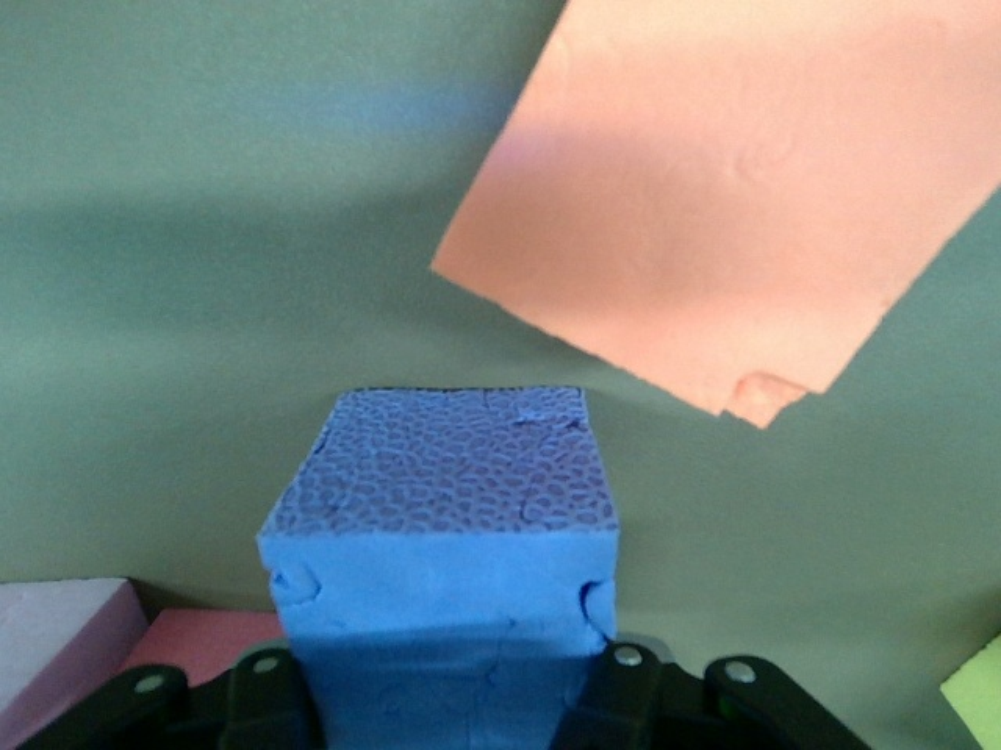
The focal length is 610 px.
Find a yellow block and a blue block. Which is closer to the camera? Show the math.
Yellow block: pixel (972, 688), depth ≈ 17.7 cm
Blue block: pixel (440, 542), depth ≈ 9.7 cm
Comparison: 9.7 < 17.7
Closer to the camera: blue block
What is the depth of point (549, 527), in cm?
9.7
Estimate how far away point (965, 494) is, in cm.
15.9
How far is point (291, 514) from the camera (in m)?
0.105
